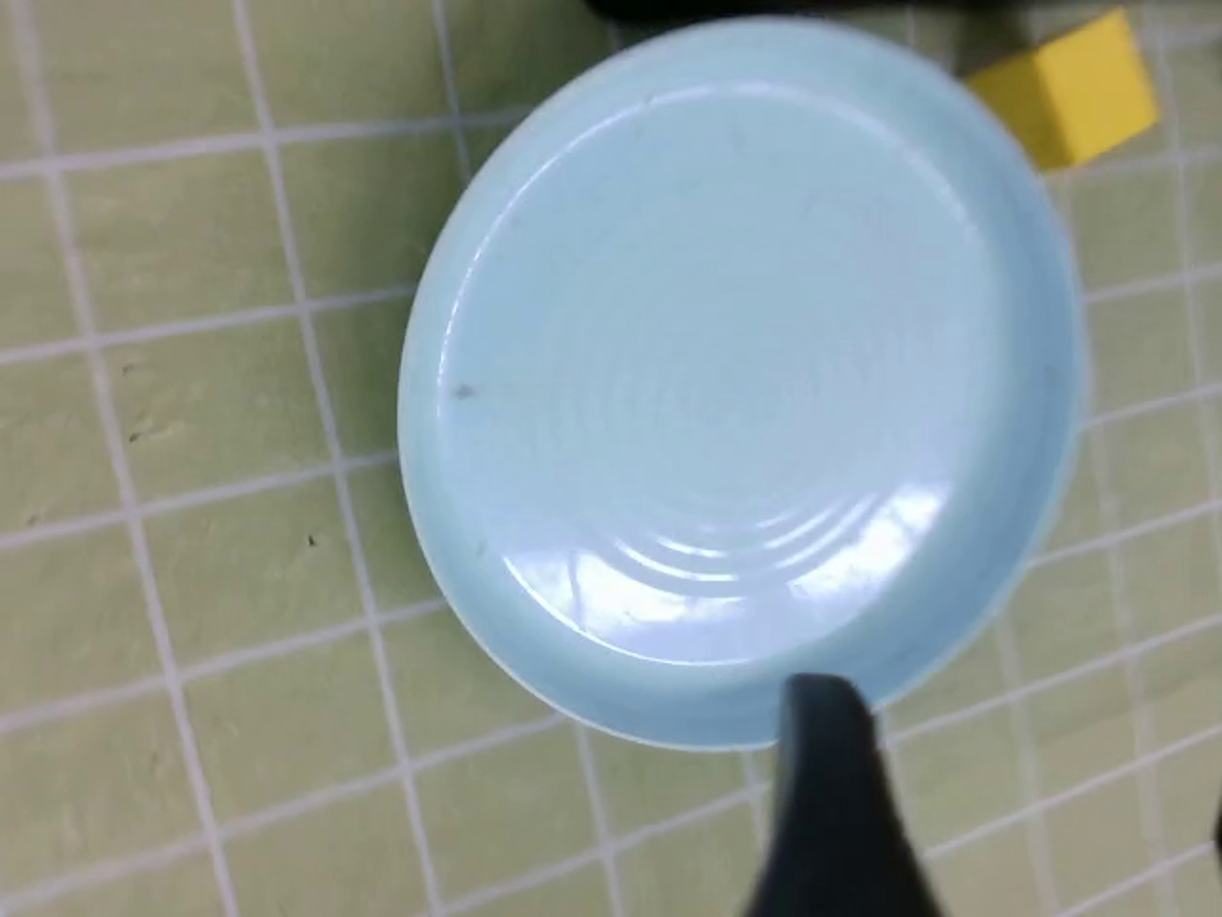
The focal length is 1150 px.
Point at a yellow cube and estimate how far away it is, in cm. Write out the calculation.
Location: (1072, 96)
Endpoints: (1045, 45), (1094, 155)
Size in pixels = sqrt((1094 - 1045)^2 + (155 - 45)^2) = 120 px
True size: about 3.4 cm
Distance = focal length * true size / size in pixels = 1150 * 3.4 / 120 = 32.6 cm
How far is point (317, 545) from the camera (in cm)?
29.1
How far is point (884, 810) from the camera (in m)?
0.085
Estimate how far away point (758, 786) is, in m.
0.334
